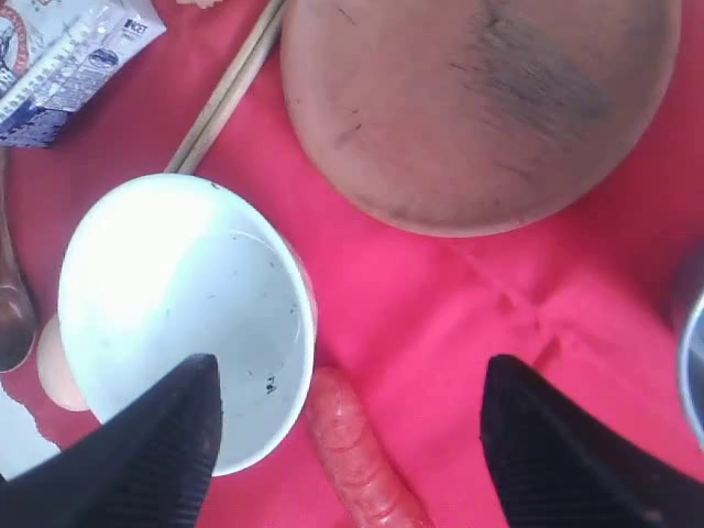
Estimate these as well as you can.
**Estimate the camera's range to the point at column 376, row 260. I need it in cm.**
Around 24.5 centimetres.

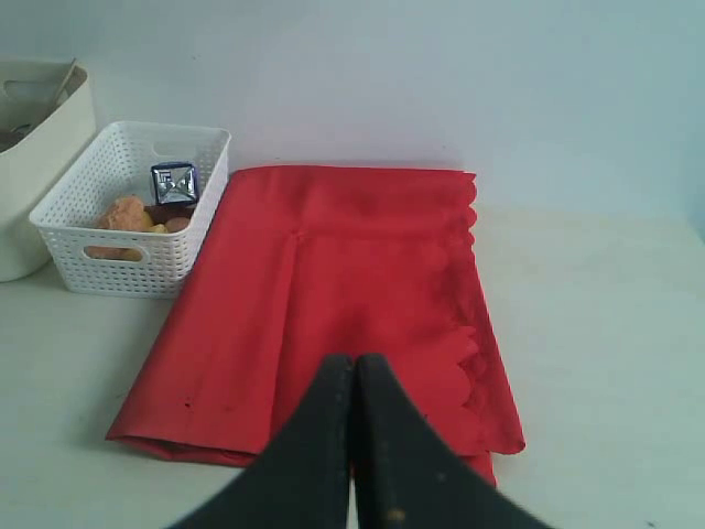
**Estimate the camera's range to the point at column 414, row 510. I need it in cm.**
Around 6.3 centimetres.

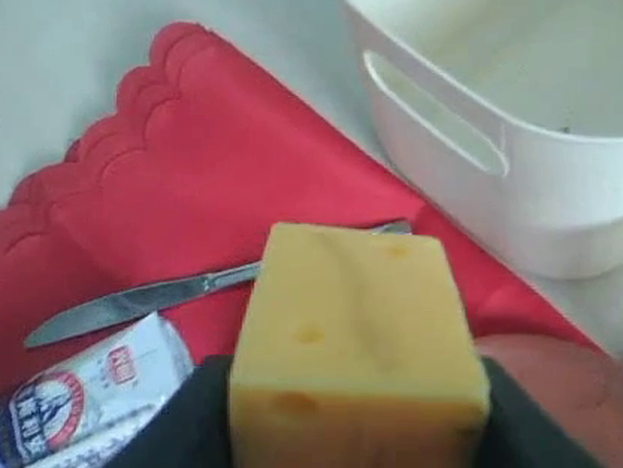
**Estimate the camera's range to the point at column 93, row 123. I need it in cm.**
Around 45.1 centimetres.

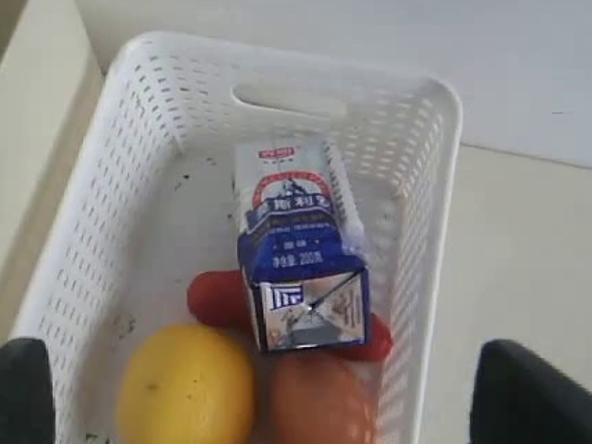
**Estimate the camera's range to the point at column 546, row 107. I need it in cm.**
Around 31.9 centimetres.

